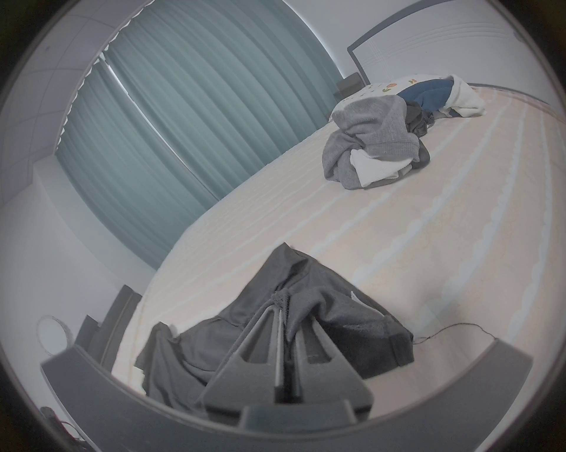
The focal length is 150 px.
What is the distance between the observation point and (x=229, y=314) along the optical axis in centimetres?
18.5

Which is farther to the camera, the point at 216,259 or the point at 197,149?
the point at 197,149

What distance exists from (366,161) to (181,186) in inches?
64.89

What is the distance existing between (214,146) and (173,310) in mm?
1338

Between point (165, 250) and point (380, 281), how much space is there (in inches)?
91.31

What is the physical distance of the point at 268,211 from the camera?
42.1cm

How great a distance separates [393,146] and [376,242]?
0.149m

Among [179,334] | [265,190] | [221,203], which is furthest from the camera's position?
[221,203]

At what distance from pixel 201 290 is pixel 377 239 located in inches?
14.73

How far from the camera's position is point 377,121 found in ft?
0.663

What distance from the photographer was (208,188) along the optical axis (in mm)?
1410

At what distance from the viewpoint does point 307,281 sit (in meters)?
0.171

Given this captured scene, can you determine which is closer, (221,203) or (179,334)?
(179,334)

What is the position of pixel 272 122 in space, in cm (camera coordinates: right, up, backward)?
(-8.6, 90.9, -118.3)

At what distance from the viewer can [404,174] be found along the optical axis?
0.208 metres

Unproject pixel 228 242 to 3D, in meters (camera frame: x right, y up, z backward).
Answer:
(-0.157, -0.048, -0.433)

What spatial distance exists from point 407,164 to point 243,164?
1.375m

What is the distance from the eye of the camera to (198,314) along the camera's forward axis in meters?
0.262

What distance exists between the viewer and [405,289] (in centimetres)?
11.3

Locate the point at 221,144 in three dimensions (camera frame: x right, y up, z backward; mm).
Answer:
(-545, 739, -1220)

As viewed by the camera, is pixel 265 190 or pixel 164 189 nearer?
pixel 265 190

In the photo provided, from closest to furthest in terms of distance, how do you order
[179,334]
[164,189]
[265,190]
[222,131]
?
[179,334] → [265,190] → [222,131] → [164,189]

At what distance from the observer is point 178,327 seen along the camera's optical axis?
266 mm
